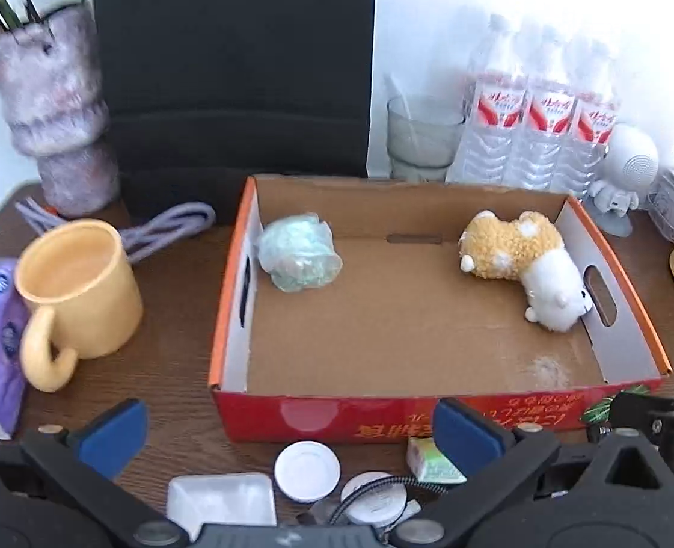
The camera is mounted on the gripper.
the black bag near <233, 34> depth estimate: 34.0cm
Euclidean distance the black bag near <233, 34> to the white block near <222, 500>: 35.4cm
farther one between the white disc near <306, 471> and the white block near <222, 500>: the white disc
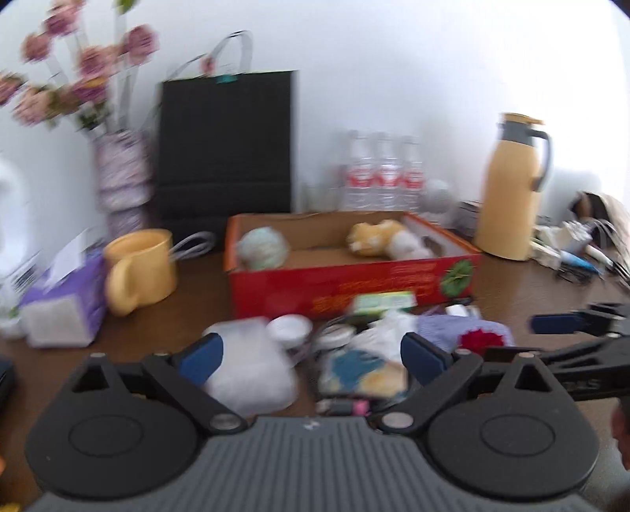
the point at <229, 345> depth estimate: 23.2cm
Euclidean distance the point at <229, 399> to the point at <229, 345>: 4.9cm
farther one between the point at <399, 305> and the point at <334, 95>: the point at <334, 95>
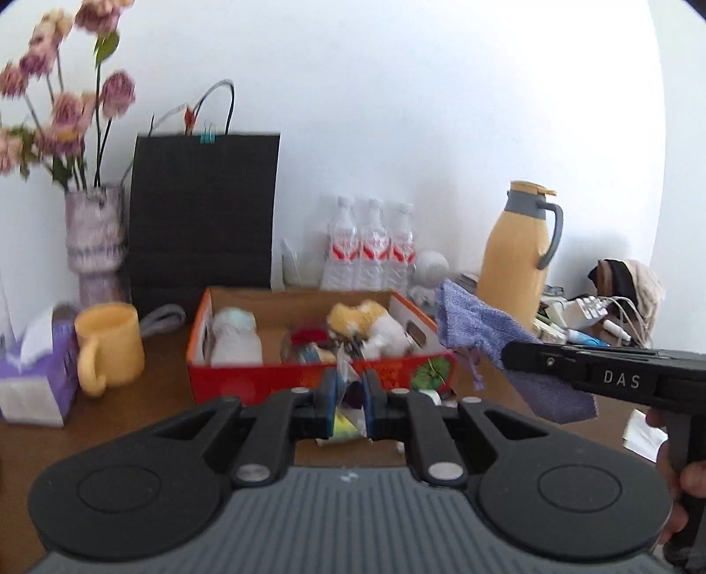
the yellow thermos near <516, 256> depth estimate: 56.6cm
Euclidean distance the black paper bag near <203, 220> to the yellow thermos near <516, 256>: 55.9cm
farther one between the open red cardboard box near <309, 375> and the plush toy near <360, 316>: the plush toy
